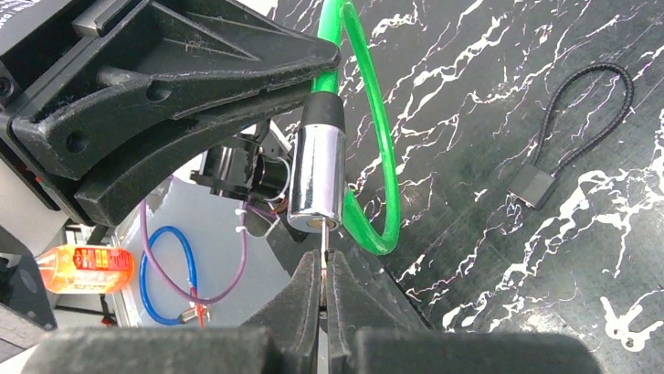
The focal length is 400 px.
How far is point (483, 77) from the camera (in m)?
0.420
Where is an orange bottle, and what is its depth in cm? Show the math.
Location: (82, 270)
Edges: (85, 246), (85, 293)
Size in pixels = 293 - 246 = 47 px
True size ≈ 9.5 cm
Distance = focal length * true size / size in pixels = 400 * 9.5 / 47 = 80.9 cm
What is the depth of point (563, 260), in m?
0.347
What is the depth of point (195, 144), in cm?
17.1
